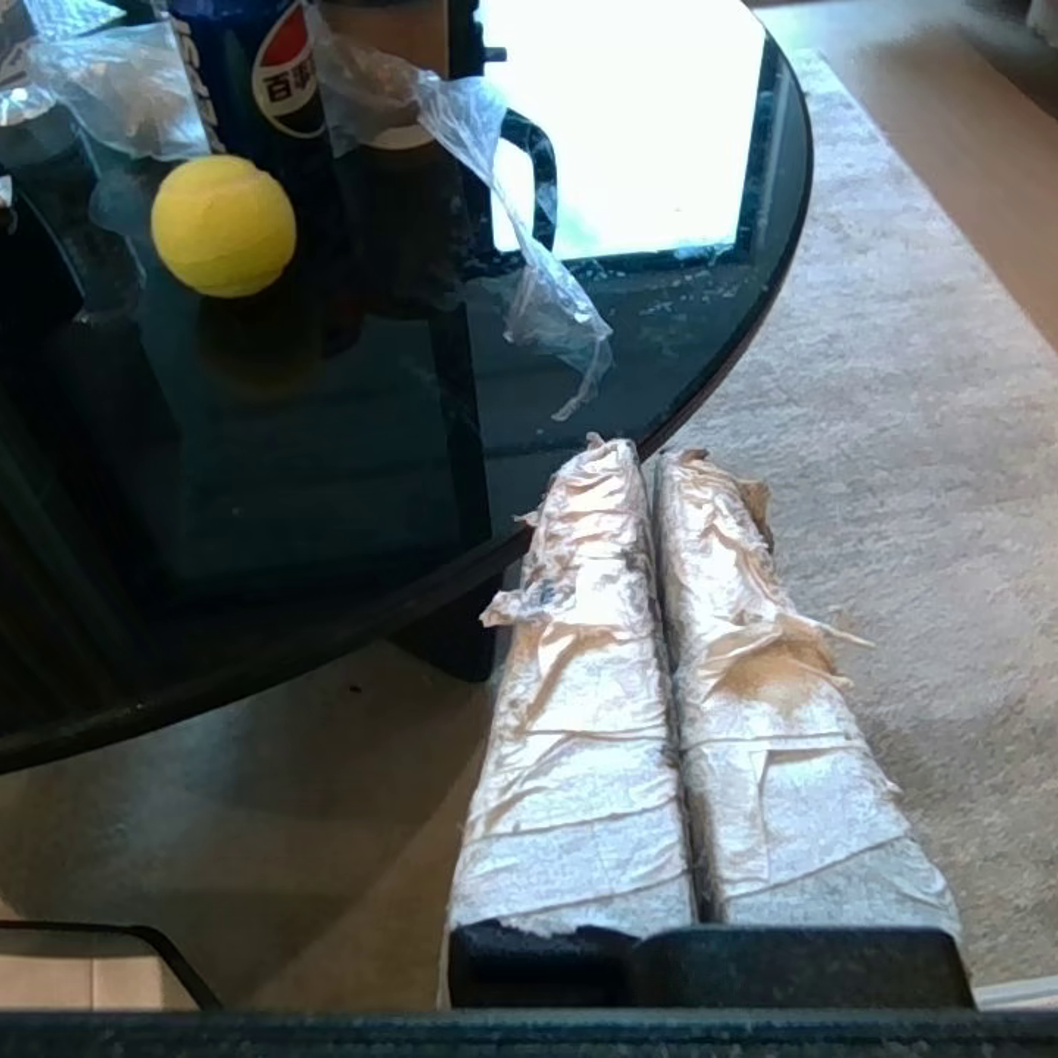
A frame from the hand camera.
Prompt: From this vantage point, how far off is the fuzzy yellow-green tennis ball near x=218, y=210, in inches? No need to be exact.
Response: Roughly 17 in.

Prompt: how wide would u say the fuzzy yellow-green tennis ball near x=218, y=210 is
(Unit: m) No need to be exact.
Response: About 0.07 m across.

